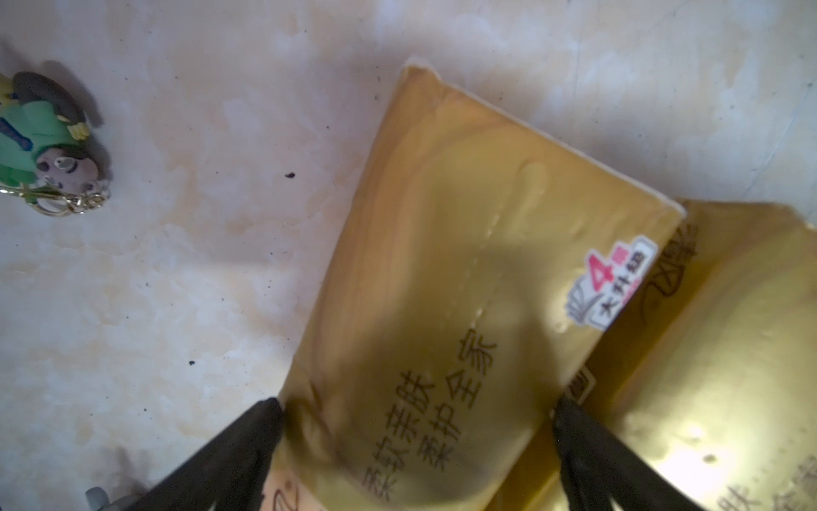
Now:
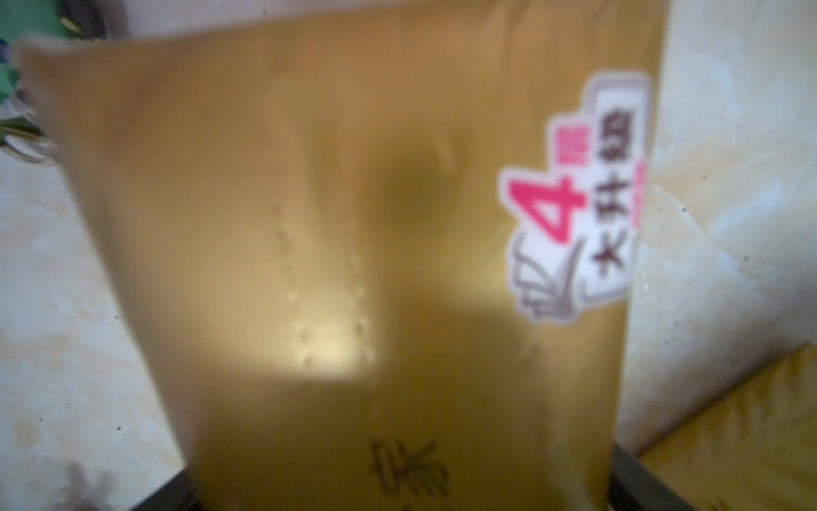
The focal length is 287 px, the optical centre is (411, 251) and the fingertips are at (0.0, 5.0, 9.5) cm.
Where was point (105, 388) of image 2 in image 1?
[130, 376]
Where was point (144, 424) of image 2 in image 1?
[162, 402]
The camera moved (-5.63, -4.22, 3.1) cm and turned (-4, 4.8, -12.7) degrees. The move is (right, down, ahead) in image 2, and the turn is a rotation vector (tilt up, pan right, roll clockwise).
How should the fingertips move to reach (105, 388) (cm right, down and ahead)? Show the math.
Same point in image 1: (130, 376)
Lens distortion: small
Corrected for the turn = (130, 376) rotated by (4, -4.8, 12.7) degrees = (65, 292)
Disparity in y = 292 − 388 = -96 px
Pixels from centre = 292 − 251 = 41 px
Depth = (focal length × move down − pixels from centre × move ahead) ÷ disparity = (287 × (-4.22) − 41 × 3.1) ÷ (-96) = (-1211.14 − 127.1) ÷ (-96) = -1338.24 ÷ (-96) = 13.9 cm
Right of the camera ≈ -14.9 cm
Down from the camera ≈ 6.2 cm
Offset = (right, down, depth) − fingertips = (-14.9, 6.2, 13.9) − (0.0, 5.0, 9.5) = (-14.9, 1.2, 4.4) cm
If I closed now, would that point be between the fingertips? no
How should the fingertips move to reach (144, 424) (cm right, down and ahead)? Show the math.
Same point in image 1: (162, 402)
Lens distortion: small
Corrected for the turn = (162, 402) rotated by (4, -4.8, 12.7) degrees = (97, 326)
Disparity in y = 326 − 424 = -98 px
Pixels from centre = 326 − 251 = 75 px
Depth = (focal length × move down − pixels from centre × move ahead) ÷ disparity = (287 × (-4.22) − 75 × 3.1) ÷ (-98) = (-1211.14 − 232.5) ÷ (-98) = -1443.64 ÷ (-98) = 14.7 cm
Right of the camera ≈ -13.8 cm
Down from the camera ≈ 8.3 cm
Offset = (right, down, depth) − fingertips = (-13.8, 8.3, 14.7) − (0.0, 5.0, 9.5) = (-13.8, 3.3, 5.2) cm
If I closed now, would that point be between the fingertips? no
